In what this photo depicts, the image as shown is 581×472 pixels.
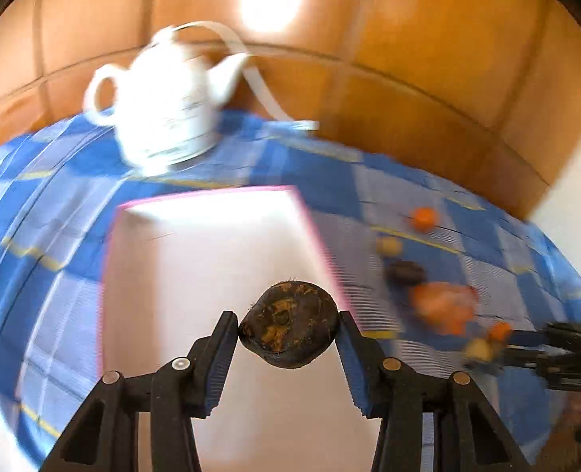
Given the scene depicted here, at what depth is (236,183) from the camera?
29.3cm

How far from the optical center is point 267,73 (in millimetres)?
378

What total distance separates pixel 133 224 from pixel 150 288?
7.9 cm

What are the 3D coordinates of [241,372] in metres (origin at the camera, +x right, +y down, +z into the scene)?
(-0.036, 0.100, 0.157)

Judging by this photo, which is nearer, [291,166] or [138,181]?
[138,181]

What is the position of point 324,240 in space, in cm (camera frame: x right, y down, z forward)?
(3.7, 0.5, 26.3)

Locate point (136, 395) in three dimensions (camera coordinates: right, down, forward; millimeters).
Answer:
(-51, 52, 56)

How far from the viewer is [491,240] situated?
373 mm

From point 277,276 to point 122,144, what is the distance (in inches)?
11.36

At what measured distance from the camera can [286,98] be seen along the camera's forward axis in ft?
1.359

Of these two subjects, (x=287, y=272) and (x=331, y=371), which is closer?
(x=331, y=371)

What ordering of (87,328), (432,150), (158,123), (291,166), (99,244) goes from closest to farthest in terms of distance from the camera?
(87,328) → (99,244) → (158,123) → (291,166) → (432,150)

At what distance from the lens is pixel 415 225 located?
1.071 ft

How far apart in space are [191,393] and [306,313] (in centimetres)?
5.8

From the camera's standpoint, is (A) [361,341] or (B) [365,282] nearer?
(A) [361,341]

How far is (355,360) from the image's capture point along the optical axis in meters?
0.078

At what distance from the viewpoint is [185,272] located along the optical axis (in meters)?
0.202

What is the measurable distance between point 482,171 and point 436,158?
0.500 feet

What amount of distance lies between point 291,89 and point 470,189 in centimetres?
49.9

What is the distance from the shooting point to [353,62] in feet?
1.155

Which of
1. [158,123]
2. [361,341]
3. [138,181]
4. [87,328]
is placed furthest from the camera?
[138,181]

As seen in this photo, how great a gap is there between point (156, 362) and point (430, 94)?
0.575 metres

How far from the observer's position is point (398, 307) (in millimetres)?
230
